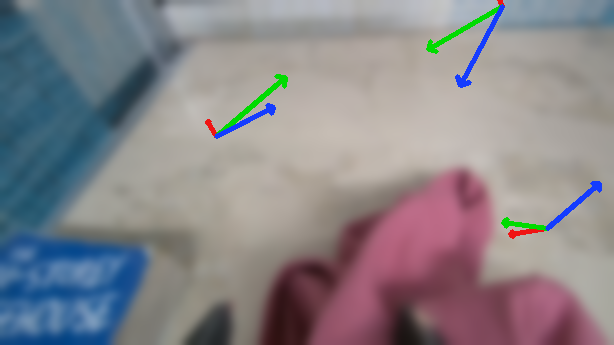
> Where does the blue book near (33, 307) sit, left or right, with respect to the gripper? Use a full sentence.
The lateral correction needed for the blue book near (33, 307) is to the left.
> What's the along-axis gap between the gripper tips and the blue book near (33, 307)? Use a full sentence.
The along-axis distance from the fingertips to the blue book near (33, 307) works out to 1.6 in.
